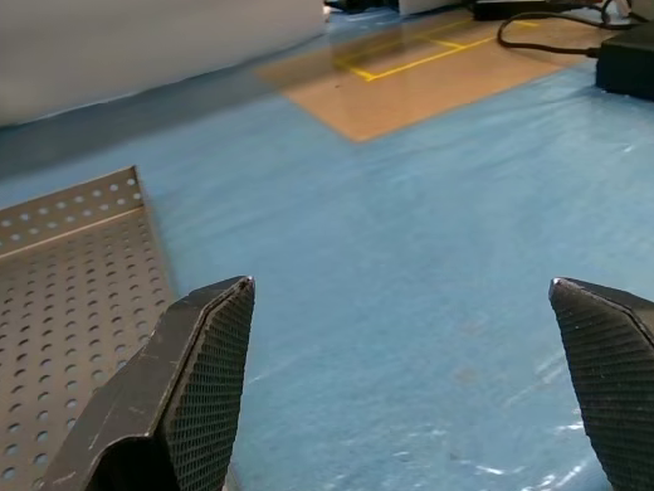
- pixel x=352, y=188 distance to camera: 0.41 m.
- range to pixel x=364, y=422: 0.23 m.
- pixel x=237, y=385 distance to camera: 0.09 m.
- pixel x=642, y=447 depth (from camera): 0.07 m.
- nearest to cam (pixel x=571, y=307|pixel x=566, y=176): Pixel x=571, y=307.
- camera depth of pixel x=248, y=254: 0.36 m.
